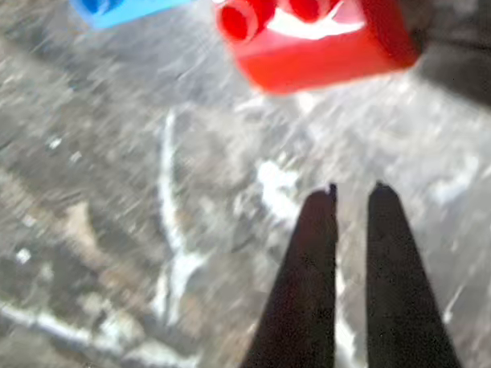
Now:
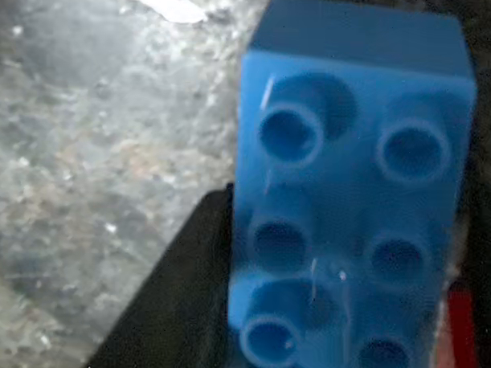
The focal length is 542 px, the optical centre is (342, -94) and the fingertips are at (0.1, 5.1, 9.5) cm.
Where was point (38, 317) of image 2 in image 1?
[58, 75]
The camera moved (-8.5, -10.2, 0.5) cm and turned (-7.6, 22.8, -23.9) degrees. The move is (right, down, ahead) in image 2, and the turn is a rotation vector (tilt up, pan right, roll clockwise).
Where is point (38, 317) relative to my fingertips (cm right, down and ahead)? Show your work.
Same point in image 1: (58, 75)
Lens distortion: small
Corrected for the turn = (58, 75) rotated by (7.6, -22.8, 23.9) degrees = (-351, -181)
Parallax in y = -181 − 317 = -498 px
Pixels from centre = -181 − (-94) = -87 px
Depth = (focal length × move down − pixels from centre × move ahead) ÷ parallax = (542 × (-10.2) − (-87) × 0.5) ÷ (-498) = (-5528.4 − (-43.5)) ÷ (-498) = -5484.9 ÷ (-498) = 11.0 cm
Right of the camera ≈ -6.2 cm
Down from the camera ≈ 7.8 cm
Offset = (right, down, depth) − fingertips = (-6.2, 7.8, 11.0) − (0.1, 5.1, 9.5) = (-6.3, 2.7, 1.5) cm
Would the fingertips close on that exact spot? no
